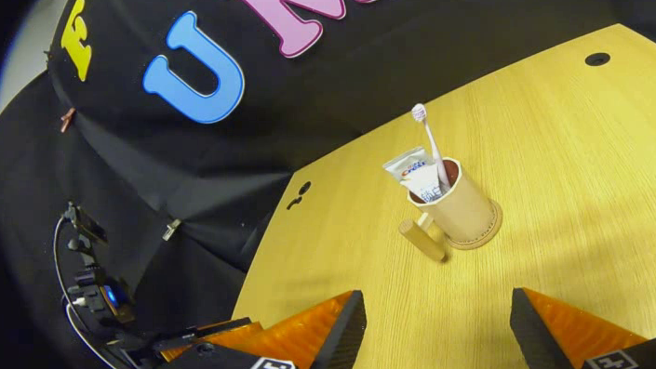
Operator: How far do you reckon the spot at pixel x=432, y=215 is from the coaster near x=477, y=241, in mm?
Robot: That's roughly 78 millimeters.
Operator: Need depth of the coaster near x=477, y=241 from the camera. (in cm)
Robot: Looks like 33.8 centimeters.
